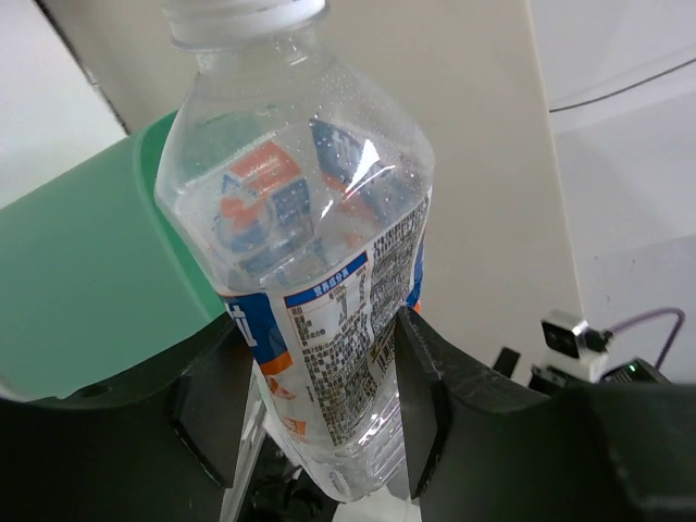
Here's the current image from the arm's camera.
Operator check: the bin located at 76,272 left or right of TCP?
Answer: left
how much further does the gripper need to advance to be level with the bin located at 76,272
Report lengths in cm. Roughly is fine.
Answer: 10 centimetres
